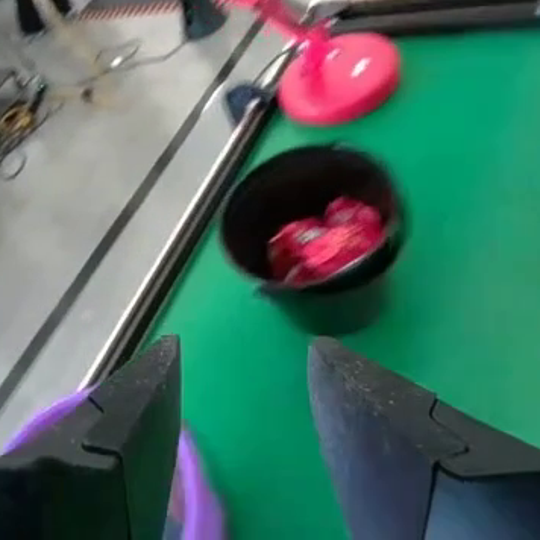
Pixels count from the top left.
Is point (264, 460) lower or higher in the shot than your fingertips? Lower
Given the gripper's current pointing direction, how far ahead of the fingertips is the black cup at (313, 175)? Around 35.3 cm
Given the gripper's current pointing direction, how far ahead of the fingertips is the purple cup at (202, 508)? Around 11.7 cm
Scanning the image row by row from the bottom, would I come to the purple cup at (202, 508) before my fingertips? Yes
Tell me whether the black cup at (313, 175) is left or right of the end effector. Right
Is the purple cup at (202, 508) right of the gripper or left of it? Left
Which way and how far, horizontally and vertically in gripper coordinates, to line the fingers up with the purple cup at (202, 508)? Left by 1.0 cm and down by 16.4 cm
